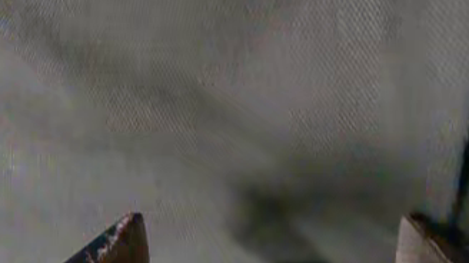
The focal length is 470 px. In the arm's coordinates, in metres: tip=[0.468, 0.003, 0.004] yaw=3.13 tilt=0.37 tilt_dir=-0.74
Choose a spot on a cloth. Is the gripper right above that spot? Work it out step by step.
Cloth: pixel (270, 26)
Where the gripper would land: (298, 209)
Error right in the picture: about -0.006 m
Error up in the picture: about 0.042 m
Picture right, in the arm's axes = (cos(yaw), sin(yaw)) = (cos(3.13), sin(3.13)) = (-1.000, 0.012)
Picture up, in the arm's axes = (-sin(yaw), cos(yaw)) = (-0.012, -1.000)
Move = error right * picture right + error up * picture up = -0.006 * (-1.000, 0.012) + 0.042 * (-0.012, -1.000) = (0.005, -0.042) m
Goal = tip + move = (0.468, 0.003) + (0.005, -0.042) = (0.473, -0.039) m
Distance to move = sqrt(0.005^2 + (-0.042)^2) = 0.042 m
Lined up (within 0.02 m)? 0.042 >= 0.02, so no
